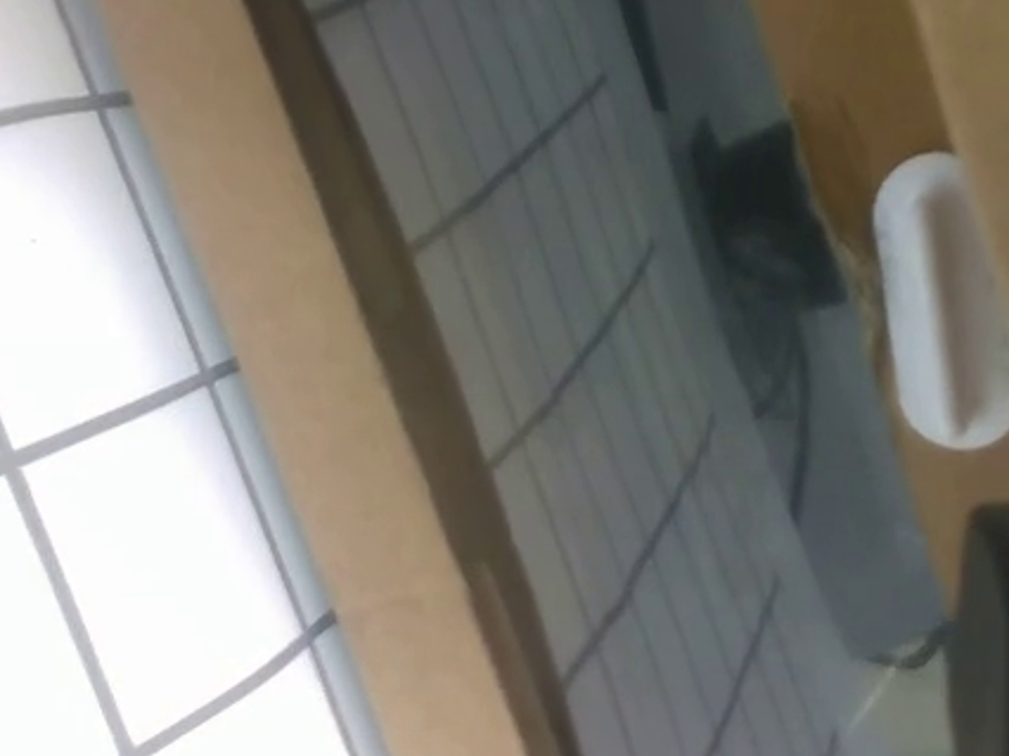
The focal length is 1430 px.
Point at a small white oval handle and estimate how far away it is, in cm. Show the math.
Location: (948, 330)
Opposite edges: (903, 164), (975, 449)
Apparent size = sqrt((975 - 903)^2 + (449 - 164)^2) = 294 px
Physical size: about 4.0 cm
Distance from the camera = focal length * physical size / apparent size = 1430 * 4.0 / 294 = 19.5 cm
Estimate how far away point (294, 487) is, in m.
0.249
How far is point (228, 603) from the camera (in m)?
0.238
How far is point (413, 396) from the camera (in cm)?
23.6
